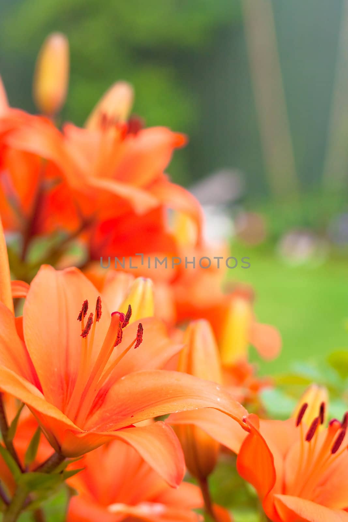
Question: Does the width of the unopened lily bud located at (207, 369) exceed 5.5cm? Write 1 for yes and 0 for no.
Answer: 0

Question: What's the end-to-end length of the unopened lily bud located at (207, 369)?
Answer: 0.085m

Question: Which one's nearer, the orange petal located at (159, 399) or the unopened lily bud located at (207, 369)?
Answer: the orange petal

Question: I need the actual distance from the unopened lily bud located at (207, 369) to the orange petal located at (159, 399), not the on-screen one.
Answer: 0.072m

